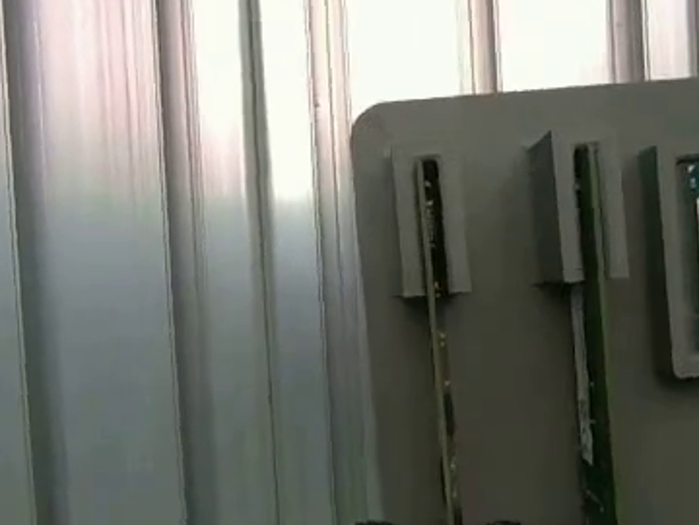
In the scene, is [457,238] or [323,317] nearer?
[457,238]

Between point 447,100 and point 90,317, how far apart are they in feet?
0.358

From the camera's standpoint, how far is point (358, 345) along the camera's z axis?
20.2 centimetres

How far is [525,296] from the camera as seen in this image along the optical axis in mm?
193

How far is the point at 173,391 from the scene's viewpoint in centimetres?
20.3

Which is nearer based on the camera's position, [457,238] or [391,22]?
[457,238]

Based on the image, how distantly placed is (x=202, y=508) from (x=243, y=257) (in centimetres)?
6.8

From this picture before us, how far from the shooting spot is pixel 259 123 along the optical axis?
0.677ft

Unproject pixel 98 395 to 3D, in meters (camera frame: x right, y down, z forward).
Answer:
(-0.066, 0.035, 0.203)

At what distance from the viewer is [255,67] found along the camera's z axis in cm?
20.7

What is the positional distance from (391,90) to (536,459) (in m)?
0.103

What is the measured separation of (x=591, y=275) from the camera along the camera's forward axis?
17.0 centimetres

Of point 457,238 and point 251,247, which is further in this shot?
point 251,247

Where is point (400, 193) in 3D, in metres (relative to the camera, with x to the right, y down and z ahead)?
(0.012, -0.015, 0.174)

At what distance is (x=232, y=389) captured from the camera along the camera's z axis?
20.3 cm

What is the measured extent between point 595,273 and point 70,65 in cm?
14.4

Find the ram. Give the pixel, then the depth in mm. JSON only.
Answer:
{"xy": [439, 358], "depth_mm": 173}

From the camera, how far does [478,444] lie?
19.1 cm
